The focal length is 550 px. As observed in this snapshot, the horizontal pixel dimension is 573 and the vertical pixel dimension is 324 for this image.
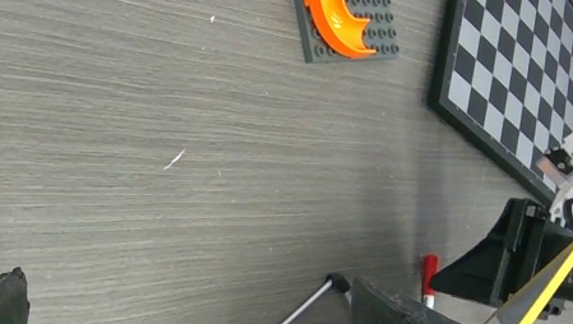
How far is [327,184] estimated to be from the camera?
20.39 inches

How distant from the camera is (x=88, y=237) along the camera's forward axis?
0.354 metres

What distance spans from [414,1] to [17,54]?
0.447 m

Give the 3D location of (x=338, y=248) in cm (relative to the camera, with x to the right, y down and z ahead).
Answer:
(4.7, 8.0, 51.7)

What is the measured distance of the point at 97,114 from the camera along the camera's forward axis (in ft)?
1.219

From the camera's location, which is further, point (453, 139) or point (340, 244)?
point (453, 139)

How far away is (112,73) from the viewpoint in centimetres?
38.5

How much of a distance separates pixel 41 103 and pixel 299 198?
23.5 cm

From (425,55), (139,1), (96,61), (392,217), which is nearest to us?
(96,61)

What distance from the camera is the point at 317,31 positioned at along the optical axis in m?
0.524

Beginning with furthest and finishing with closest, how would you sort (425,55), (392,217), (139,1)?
(425,55)
(392,217)
(139,1)

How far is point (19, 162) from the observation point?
0.329 m

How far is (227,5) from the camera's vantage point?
0.467m

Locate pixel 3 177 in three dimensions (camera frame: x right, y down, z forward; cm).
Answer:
(-17.6, 0.9, 32.1)

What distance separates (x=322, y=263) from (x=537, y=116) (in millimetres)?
414

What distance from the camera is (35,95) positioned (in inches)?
13.51

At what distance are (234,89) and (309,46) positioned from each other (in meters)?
0.096

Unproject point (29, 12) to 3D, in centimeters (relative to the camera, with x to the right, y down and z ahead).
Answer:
(-16.8, -9.9, 35.0)

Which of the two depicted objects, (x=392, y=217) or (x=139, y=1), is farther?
(x=392, y=217)

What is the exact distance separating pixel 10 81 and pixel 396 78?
39.7cm

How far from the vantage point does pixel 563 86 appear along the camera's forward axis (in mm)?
831

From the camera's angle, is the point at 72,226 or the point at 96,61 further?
the point at 96,61

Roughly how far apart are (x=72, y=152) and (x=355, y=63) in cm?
30.9
